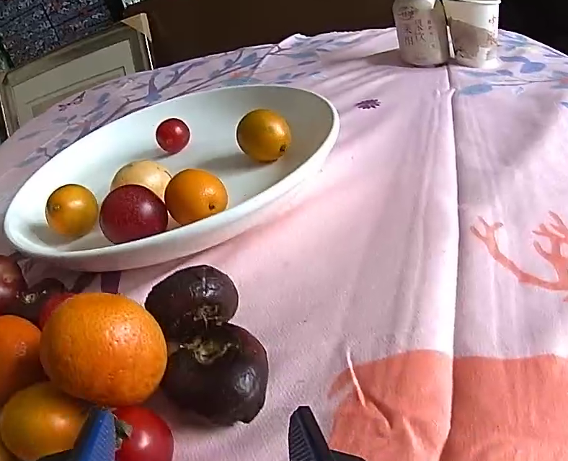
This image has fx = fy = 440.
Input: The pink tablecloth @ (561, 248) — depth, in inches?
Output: 8.1
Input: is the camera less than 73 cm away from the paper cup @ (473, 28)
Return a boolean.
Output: True
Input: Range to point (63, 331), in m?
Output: 0.133
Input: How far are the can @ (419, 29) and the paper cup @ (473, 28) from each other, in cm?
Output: 6.6
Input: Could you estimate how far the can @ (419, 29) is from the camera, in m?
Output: 0.481
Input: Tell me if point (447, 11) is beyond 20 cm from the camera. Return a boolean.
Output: True
